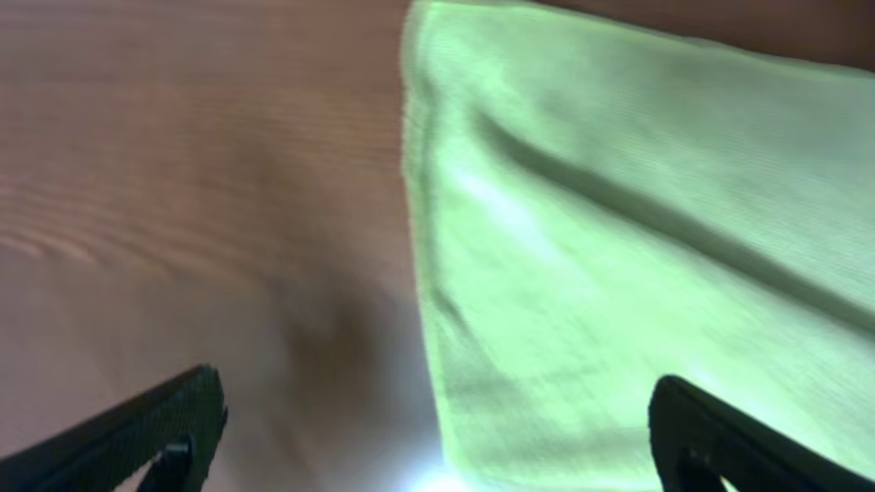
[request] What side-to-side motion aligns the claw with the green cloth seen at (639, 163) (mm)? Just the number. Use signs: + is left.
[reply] -110
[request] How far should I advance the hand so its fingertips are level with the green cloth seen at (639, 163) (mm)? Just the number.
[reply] 165
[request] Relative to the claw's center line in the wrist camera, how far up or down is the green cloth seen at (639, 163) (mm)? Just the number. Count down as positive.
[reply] -12
